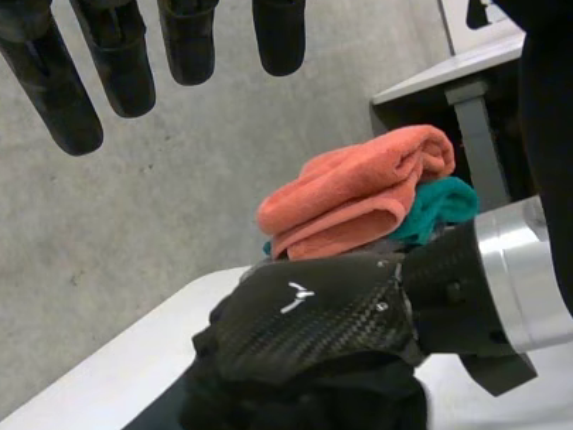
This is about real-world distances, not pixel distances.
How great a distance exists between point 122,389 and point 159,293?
12.21 inches

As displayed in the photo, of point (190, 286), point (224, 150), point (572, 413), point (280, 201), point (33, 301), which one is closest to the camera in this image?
point (572, 413)

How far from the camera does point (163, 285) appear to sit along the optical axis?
0.93 meters

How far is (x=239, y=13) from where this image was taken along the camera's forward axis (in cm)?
126.7

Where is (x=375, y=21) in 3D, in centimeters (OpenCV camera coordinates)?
(29.6, -63.4, 189.6)

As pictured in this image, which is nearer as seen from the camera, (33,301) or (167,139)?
(33,301)

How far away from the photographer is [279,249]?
2.134 feet

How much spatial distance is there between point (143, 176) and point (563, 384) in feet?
2.45

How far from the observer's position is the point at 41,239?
76.7cm

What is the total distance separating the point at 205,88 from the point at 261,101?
18.3 cm

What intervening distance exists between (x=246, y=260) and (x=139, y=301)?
293mm

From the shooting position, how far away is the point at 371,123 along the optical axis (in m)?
1.76

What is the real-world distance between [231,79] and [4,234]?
2.022 feet

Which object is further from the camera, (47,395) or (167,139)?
(167,139)

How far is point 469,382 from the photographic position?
0.40m

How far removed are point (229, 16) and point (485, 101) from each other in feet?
2.43

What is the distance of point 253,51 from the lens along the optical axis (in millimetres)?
1285

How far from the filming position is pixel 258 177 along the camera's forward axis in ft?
3.99

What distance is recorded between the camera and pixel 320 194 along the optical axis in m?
0.58

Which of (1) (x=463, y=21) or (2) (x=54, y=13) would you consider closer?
(2) (x=54, y=13)

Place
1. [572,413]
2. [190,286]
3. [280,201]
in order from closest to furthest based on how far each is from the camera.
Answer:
[572,413], [280,201], [190,286]

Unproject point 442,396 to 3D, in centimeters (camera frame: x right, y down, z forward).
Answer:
(11.3, 13.2, 39.1)

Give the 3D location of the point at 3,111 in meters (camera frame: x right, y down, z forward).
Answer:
(-0.378, -0.137, 0.762)
